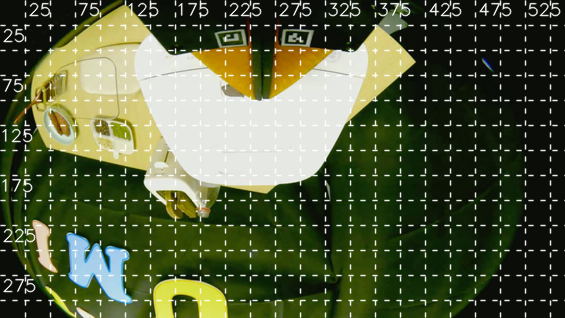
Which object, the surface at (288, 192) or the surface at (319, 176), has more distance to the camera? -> surface at (319, 176)
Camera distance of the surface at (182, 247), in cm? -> 52.9
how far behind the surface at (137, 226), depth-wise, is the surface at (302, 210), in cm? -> 35.4
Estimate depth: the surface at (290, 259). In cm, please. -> 66.2
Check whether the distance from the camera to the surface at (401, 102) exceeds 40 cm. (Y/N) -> Y
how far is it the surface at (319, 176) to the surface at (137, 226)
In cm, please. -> 98.3
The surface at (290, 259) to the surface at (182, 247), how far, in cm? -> 46.4
